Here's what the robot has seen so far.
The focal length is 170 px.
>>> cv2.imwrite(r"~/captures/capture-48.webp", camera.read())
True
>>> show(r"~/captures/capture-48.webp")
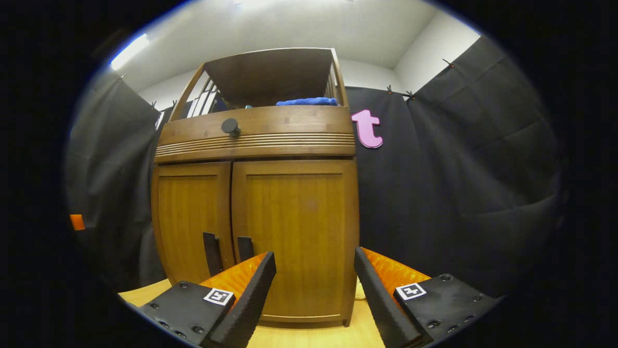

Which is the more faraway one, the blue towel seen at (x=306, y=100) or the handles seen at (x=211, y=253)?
the blue towel
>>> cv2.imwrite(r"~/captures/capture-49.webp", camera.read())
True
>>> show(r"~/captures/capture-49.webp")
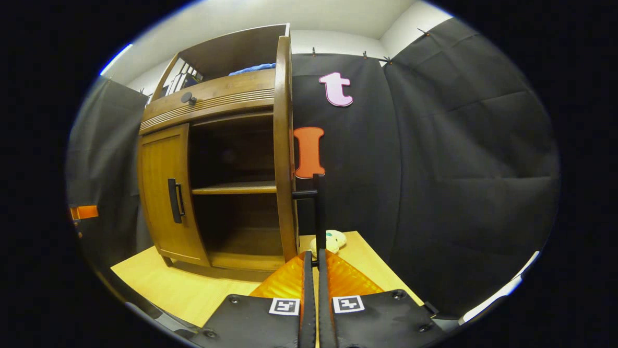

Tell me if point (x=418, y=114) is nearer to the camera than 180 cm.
yes
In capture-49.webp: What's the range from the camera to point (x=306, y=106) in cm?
92.4 cm
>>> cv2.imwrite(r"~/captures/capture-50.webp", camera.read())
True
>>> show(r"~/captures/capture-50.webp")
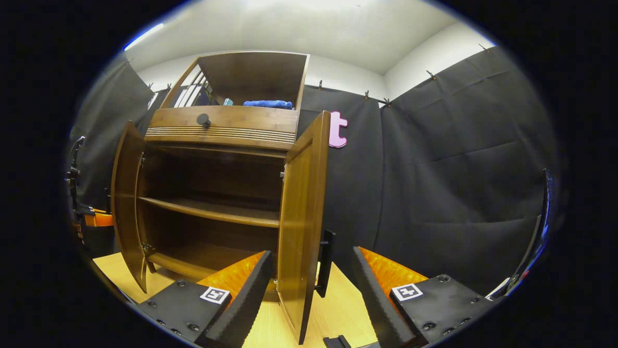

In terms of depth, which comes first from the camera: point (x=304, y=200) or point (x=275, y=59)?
point (x=304, y=200)
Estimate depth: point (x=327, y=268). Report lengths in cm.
20.3 cm
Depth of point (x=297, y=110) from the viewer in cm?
50.4 cm
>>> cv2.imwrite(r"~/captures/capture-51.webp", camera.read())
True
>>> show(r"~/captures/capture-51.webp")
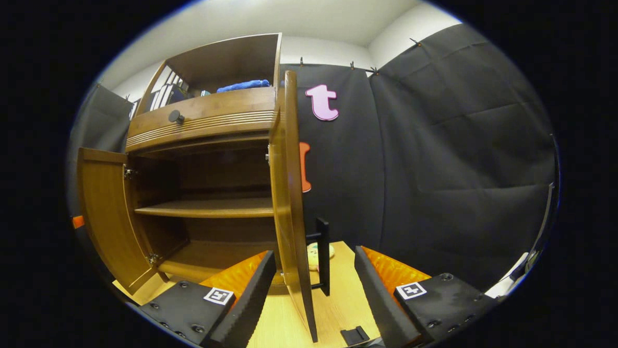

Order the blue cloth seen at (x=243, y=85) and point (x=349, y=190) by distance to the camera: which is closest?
the blue cloth seen at (x=243, y=85)
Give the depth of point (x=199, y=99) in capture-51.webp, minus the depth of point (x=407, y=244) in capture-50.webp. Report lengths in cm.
-38.1 cm
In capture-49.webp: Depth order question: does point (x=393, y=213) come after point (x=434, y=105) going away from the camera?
yes
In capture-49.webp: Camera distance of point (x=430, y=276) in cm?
55.8 cm
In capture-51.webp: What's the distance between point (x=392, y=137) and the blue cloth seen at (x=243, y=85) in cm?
87.6 cm
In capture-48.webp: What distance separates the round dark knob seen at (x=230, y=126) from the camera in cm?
32.5 cm
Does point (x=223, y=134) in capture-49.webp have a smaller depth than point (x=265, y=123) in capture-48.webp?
no
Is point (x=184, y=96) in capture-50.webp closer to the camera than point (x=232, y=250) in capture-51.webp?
yes
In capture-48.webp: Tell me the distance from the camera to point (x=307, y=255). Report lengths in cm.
31.9 cm
